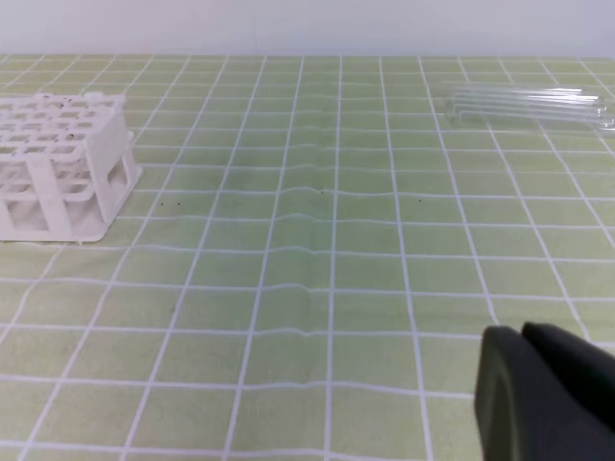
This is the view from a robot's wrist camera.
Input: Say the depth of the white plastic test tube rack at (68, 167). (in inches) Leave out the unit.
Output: 15.1
